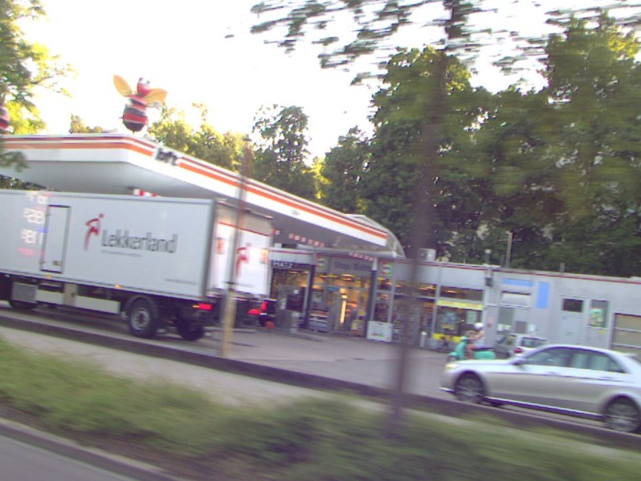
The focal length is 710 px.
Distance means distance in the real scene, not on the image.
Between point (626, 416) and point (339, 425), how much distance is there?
8.22 m

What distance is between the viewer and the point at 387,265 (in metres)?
36.2

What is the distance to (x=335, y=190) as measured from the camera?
53526 mm

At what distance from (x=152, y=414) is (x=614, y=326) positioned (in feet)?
90.3

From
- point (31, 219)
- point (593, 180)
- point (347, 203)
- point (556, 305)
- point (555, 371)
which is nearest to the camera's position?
point (593, 180)

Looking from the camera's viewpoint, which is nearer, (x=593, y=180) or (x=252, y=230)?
(x=593, y=180)

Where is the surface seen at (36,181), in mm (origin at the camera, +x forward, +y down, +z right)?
(24139, -1891, -9615)

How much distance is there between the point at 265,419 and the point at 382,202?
44348 mm

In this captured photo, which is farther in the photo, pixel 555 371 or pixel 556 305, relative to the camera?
pixel 556 305

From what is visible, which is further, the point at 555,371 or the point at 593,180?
the point at 555,371

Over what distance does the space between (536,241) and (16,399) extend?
5176cm

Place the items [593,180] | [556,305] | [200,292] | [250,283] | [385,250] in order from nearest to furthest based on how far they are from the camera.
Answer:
1. [593,180]
2. [200,292]
3. [250,283]
4. [556,305]
5. [385,250]

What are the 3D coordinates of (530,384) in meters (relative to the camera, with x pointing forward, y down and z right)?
(13.20, 2.62, 3.97)

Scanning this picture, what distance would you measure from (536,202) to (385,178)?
14.9 m

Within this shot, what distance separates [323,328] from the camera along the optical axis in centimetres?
3676

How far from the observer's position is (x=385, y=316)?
118 ft

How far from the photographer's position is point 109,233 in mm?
19978

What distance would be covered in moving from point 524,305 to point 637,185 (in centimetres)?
2616

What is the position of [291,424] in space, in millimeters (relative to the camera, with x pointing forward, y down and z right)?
(6095, 1556, -259)

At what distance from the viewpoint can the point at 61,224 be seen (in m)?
21.0

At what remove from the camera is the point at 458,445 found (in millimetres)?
5258

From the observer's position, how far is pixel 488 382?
13.7m

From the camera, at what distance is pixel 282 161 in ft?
199
